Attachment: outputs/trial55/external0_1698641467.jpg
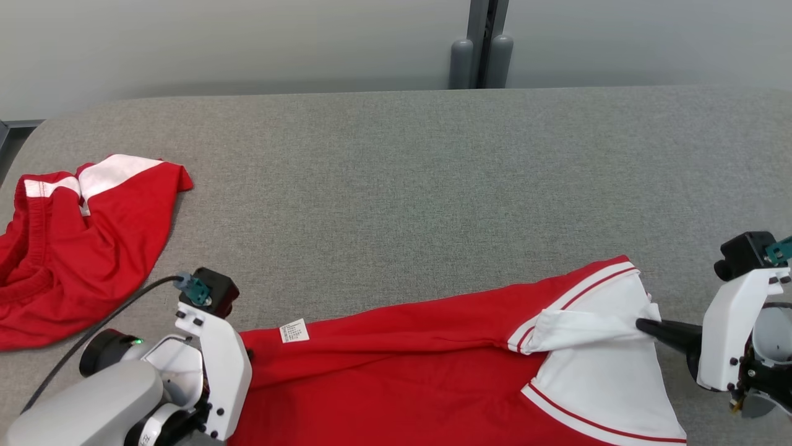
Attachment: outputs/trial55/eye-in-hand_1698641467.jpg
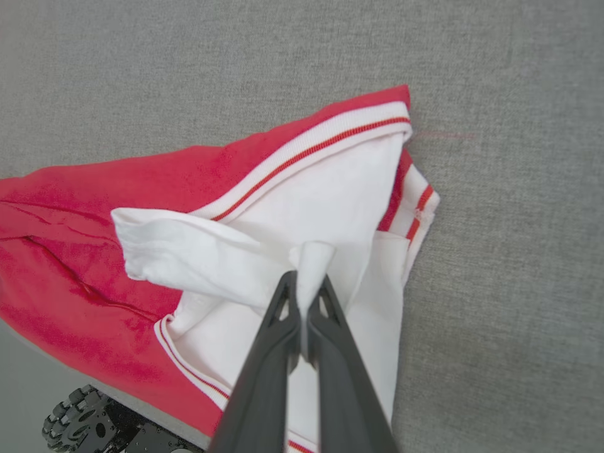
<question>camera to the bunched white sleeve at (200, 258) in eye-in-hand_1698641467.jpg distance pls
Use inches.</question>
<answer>5.2 inches.</answer>
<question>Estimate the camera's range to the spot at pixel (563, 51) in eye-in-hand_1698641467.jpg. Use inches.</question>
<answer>5.1 inches.</answer>
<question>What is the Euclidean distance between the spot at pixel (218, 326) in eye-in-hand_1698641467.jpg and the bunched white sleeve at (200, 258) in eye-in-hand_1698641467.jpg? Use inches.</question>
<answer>2.1 inches.</answer>
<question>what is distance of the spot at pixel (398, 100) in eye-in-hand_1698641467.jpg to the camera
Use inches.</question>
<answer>5.1 inches.</answer>
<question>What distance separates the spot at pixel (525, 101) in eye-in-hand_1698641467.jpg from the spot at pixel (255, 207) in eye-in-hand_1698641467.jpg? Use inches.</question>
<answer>5.0 inches.</answer>
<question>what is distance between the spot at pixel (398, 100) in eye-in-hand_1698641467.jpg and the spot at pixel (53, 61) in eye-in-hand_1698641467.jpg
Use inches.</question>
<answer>12.0 inches.</answer>
